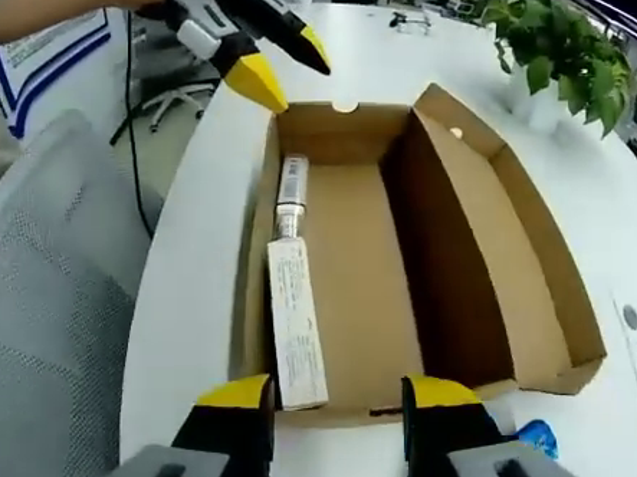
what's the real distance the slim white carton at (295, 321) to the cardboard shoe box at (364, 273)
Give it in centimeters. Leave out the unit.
11.0
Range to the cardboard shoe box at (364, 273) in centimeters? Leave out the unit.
27.6
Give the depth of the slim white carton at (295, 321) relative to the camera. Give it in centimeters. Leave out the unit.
18.4
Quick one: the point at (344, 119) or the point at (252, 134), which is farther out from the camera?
point at (252, 134)
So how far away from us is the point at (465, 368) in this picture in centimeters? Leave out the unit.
18.3
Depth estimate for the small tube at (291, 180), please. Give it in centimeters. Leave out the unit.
30.9
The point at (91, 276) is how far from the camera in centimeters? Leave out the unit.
23.7
